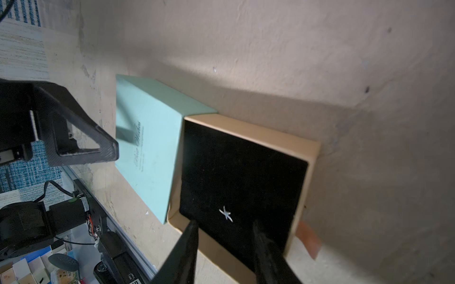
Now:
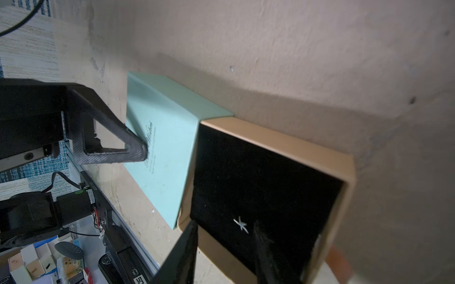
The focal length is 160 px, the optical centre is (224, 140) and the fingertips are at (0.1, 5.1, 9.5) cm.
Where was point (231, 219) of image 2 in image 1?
[217, 209]
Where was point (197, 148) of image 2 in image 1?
[183, 144]
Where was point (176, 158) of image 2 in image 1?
[165, 155]
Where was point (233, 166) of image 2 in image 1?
[216, 158]
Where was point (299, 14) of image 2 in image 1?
[270, 17]
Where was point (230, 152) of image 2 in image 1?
[213, 145]
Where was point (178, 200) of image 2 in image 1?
[167, 195]
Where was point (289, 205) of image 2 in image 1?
[267, 189]
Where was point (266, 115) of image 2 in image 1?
[247, 111]
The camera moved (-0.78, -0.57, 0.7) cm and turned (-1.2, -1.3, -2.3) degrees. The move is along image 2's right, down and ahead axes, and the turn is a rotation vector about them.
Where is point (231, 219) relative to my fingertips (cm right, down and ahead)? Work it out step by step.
Match in image 1: (217, 209)
Lens distortion: small
Without the rotation = (217, 209) rotated by (1.2, 1.3, 2.3) degrees = (218, 205)
Disparity in y = 205 - 219 = -14 px
Pixels from centre = 205 - 140 = 65 px
Depth = (focal length * move down - pixels from centre * move ahead) / disparity = (160 * (-0.57) - 65 * 0.7) / (-14) = (-91.2 - 45.5) / (-14) = -136.7 / (-14) = 9.8 cm
Right of the camera ≈ 0.4 cm
Down from the camera ≈ 4.5 cm
From the fingertips = (right, down, depth) - fingertips = (0.4, 4.5, 9.8) - (0.1, 5.1, 9.5) = (0.3, -0.6, 0.3) cm
If I closed now, would that point be between the fingertips? maybe
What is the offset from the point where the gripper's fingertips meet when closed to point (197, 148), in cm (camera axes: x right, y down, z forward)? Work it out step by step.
Match in image 1: (183, 144)
Lens distortion: small
Without the rotation = (183, 144) rotated by (1.2, 1.3, 2.3) degrees = (187, 139)
Disparity in x = 187 - 197 = -10 px
Pixels from centre = 187 - 224 = -37 px
Depth = (focal length * move right - pixels from centre * move ahead) / disparity = (160 * (-0.78) - (-37) * 0.7) / (-10) = (-124.8 - (-25.9)) / (-10) = -98.9 / (-10) = 9.9 cm
Right of the camera = (x - centre x) * depth / focal length = (197 - 224) * 9.9 / 160 = -1.7 cm
Down from the camera = (y - centre y) * depth / focal length = (148 - 140) * 9.9 / 160 = 0.5 cm
From the fingertips = (right, down, depth) - fingertips = (-1.7, 0.5, 9.9) - (0.1, 5.1, 9.5) = (-1.8, -4.6, 0.4) cm
If I closed now, would that point be between the fingertips? no
